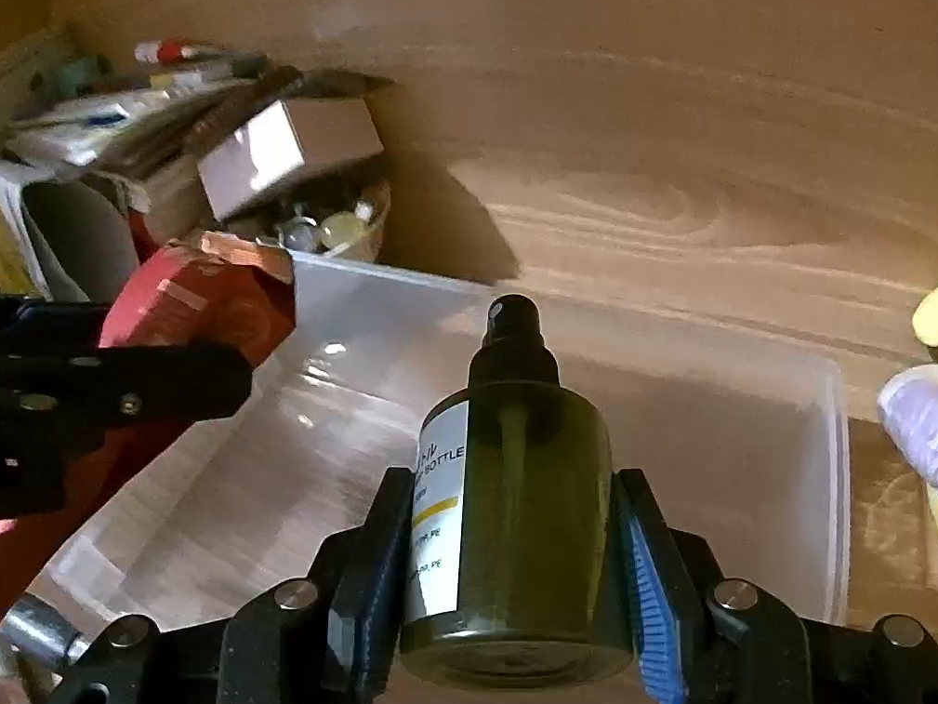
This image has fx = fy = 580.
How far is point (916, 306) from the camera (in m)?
0.238
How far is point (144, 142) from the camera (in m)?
0.231
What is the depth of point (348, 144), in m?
0.273
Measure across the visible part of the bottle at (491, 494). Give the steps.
Actual size ≈ 3.6 cm
Opposite edges: (413, 504), (610, 481)
Apparent size = √((610 − 413)² + (504 − 481)²) = 198 px
